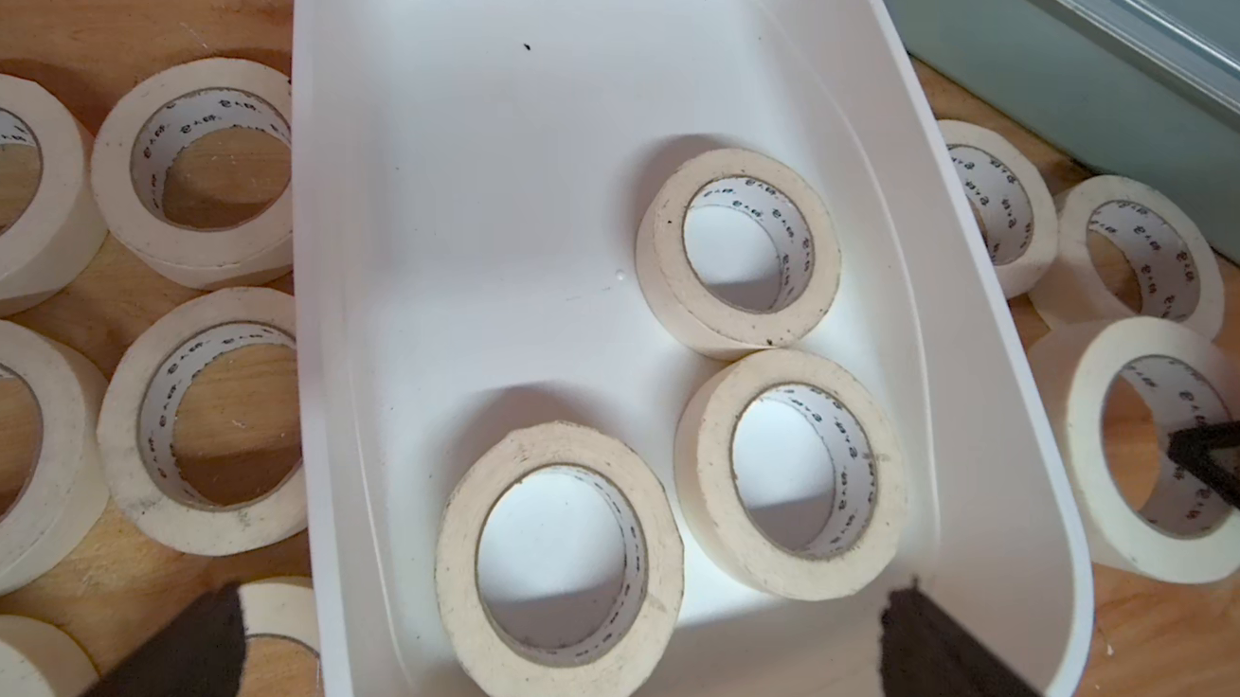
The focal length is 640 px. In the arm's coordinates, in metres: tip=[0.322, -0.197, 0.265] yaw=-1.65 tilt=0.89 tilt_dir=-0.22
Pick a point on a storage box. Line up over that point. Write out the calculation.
Storage box: pixel (520, 102)
Spot straight below the gripper: (470, 574)
Gap right in the picture ≈ 0.021 m
Gap up in the picture ≈ 0.256 m
Picture right, in the arm's axes = (cos(yaw), sin(yaw)) = (cos(-1.65), sin(-1.65)) = (-0.079, -0.997)
Picture up, in the arm's axes = (-sin(yaw), cos(yaw)) = (0.997, -0.079)
Move = gap right · picture right + gap up · picture up = 0.021 · (-0.079, -0.997) + 0.256 · (0.997, -0.079) = (0.254, -0.041) m
Target = tip + move = (0.322, -0.197) + (0.254, -0.041) = (0.576, -0.238) m
Distance to move = √(0.254² + (-0.041)²) = 0.257 m
Lined up to begin with (within 0.02 m)? 0.257 ≥ 0.02, so no
